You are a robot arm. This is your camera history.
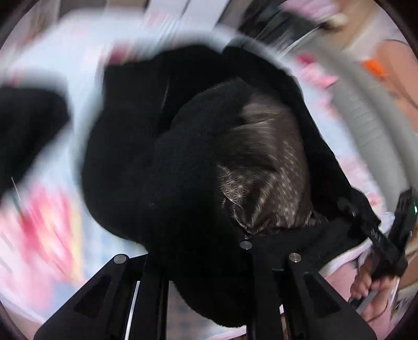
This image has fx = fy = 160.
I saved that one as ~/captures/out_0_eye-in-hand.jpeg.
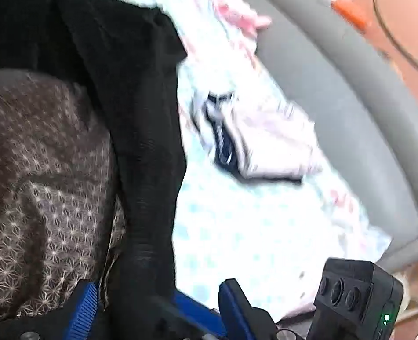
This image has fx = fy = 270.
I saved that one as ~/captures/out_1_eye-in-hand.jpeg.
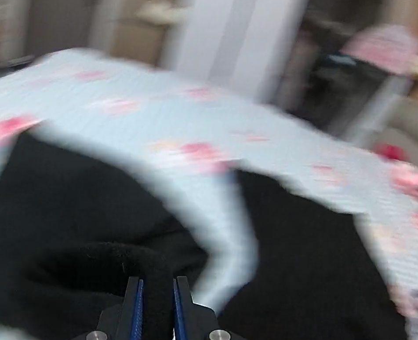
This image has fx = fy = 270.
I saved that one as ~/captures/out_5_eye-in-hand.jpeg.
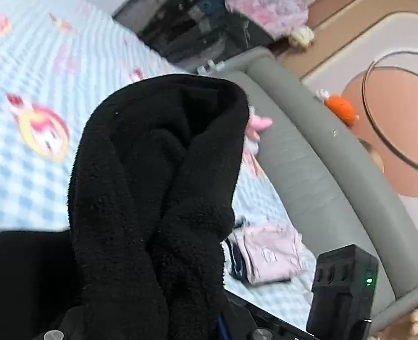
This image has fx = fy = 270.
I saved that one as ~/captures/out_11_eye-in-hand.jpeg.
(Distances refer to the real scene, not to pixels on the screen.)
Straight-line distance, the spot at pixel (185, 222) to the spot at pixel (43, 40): 22.3 inches.
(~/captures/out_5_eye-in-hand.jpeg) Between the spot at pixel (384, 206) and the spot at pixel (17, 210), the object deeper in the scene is the spot at pixel (384, 206).
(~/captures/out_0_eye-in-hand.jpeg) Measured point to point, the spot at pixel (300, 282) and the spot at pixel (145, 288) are 2.7 inches apart.
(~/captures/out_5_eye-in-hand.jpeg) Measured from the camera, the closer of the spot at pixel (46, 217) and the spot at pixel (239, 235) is the spot at pixel (46, 217).
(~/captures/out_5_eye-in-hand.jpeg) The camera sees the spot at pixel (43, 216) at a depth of 13.1 inches.
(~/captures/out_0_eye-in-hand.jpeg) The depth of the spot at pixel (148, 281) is 2.3 inches.
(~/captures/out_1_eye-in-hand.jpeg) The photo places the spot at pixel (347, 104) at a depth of 34.9 inches.
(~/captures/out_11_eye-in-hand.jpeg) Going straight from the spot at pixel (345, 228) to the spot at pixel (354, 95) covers 24.1 inches.
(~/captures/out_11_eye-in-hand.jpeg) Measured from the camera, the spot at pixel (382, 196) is 32.3 inches away.
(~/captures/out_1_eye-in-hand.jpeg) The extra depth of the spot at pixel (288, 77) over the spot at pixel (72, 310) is 35.5 inches.
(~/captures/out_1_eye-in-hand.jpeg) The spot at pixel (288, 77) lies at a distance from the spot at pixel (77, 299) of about 41.3 inches.
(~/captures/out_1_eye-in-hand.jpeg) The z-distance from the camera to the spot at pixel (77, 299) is 3.2 inches.
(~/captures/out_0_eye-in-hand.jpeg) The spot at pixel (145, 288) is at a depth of 2.1 inches.
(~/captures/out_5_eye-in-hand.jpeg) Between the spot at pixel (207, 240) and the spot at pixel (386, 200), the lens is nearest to the spot at pixel (207, 240).
